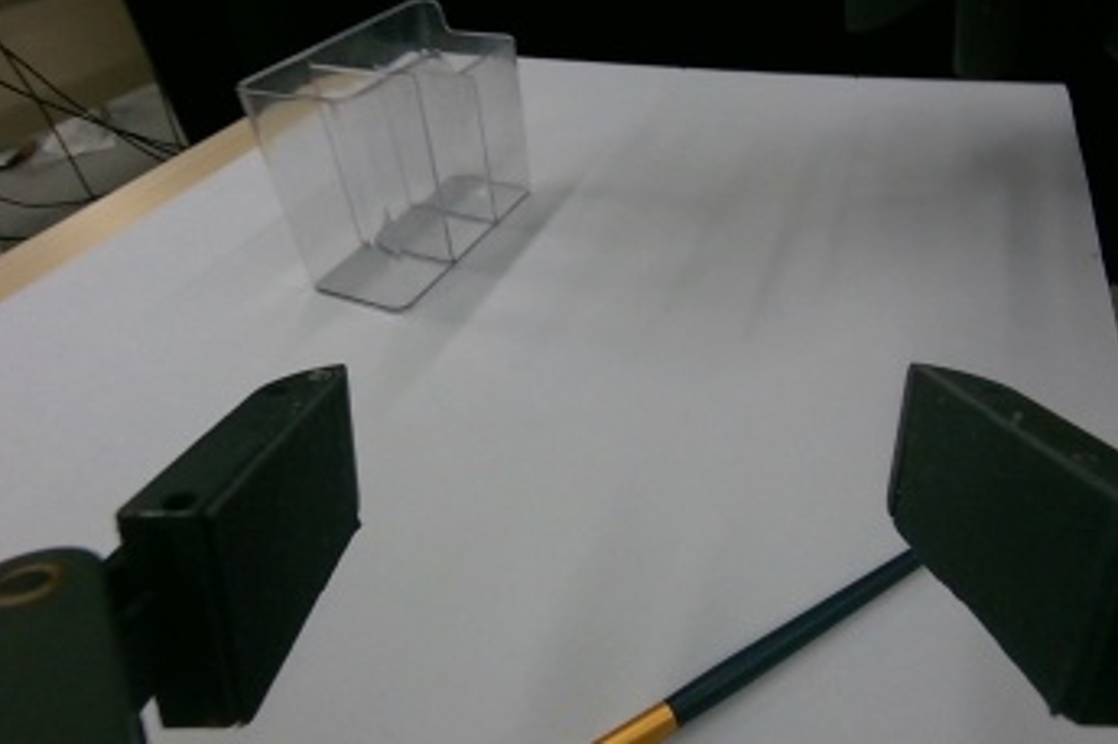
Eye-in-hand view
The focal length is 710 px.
Question: Say which is nearer to the lens: the container or the pencil.
(A) the container (B) the pencil
Answer: (B)

Question: width of the container?
(A) 66 mm (B) 248 mm (C) 128 mm
Answer: (C)

